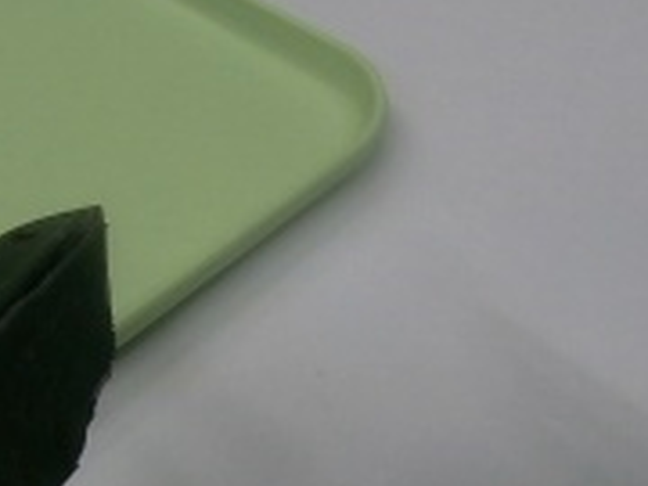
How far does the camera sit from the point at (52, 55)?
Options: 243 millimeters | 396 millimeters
243 millimeters
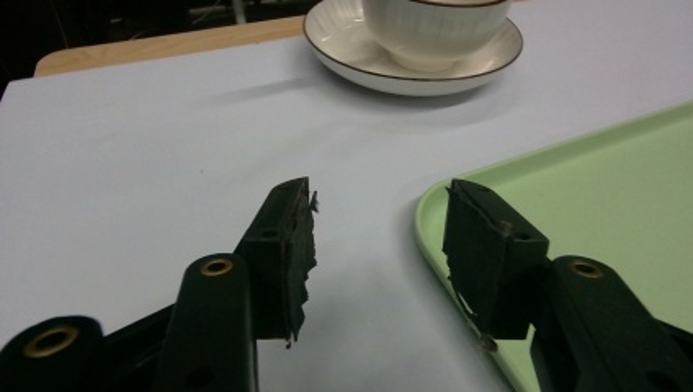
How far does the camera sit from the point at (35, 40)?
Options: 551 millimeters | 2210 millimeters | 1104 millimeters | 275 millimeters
1104 millimeters
